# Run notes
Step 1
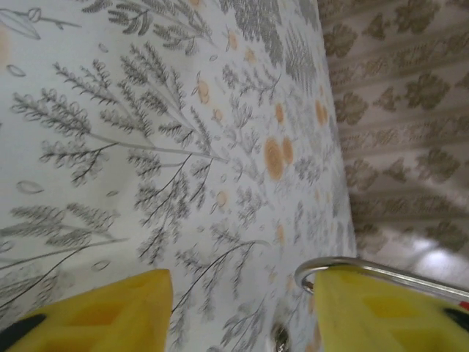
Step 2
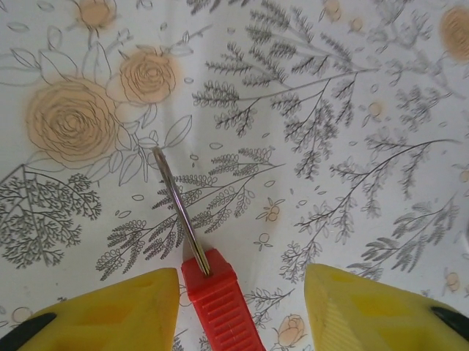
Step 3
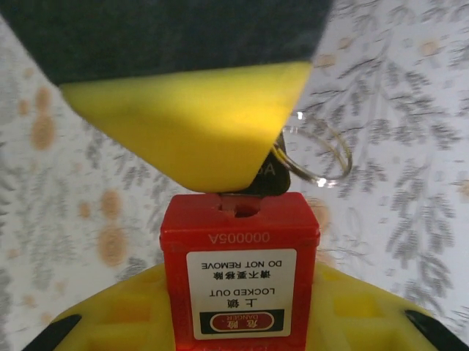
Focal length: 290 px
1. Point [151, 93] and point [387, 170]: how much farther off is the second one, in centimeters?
About 15.7 cm
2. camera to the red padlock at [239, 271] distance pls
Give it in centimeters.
About 7.0 cm
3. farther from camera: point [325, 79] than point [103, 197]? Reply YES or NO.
NO
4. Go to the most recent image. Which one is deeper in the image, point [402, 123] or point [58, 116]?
Point [58, 116]
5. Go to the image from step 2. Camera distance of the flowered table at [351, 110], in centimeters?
About 17.7 cm
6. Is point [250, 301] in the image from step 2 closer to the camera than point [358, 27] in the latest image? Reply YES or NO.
YES
